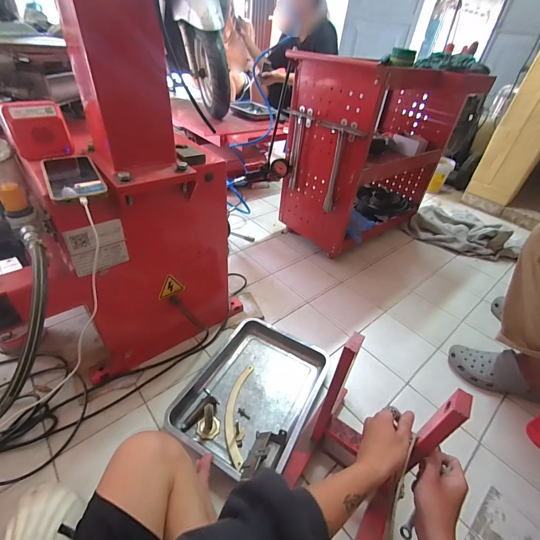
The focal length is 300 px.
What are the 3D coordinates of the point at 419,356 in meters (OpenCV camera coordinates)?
(0.473, 0.272, 0.930)

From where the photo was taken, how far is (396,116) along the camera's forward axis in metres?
1.361

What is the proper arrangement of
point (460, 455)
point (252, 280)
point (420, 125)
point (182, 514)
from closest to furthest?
1. point (182, 514)
2. point (460, 455)
3. point (252, 280)
4. point (420, 125)

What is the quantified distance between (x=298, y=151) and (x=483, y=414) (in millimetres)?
1004

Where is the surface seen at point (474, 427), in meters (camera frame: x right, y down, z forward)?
(0.533, 0.411, 0.770)

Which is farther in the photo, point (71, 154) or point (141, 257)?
point (141, 257)

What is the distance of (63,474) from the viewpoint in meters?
0.606

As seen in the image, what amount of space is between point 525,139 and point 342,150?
1097 mm

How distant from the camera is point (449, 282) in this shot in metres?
1.227

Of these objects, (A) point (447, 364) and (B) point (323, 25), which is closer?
(A) point (447, 364)

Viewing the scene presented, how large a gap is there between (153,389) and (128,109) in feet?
2.103

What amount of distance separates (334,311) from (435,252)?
0.689 metres

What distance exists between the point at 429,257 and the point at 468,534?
1021mm

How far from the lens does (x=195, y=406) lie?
0.734 meters

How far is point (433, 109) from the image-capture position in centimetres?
122.4

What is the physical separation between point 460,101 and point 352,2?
163.5 centimetres

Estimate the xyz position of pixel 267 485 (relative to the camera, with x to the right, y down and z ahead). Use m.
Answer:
(-0.003, 0.254, 0.347)

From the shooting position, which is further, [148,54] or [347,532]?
[347,532]

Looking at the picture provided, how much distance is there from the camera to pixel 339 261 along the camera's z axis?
1.270m

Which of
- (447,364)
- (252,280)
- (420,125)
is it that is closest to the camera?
(447,364)

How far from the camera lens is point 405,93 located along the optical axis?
4.222 ft

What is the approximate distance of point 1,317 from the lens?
54.2 centimetres

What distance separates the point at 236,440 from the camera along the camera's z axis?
0.684m
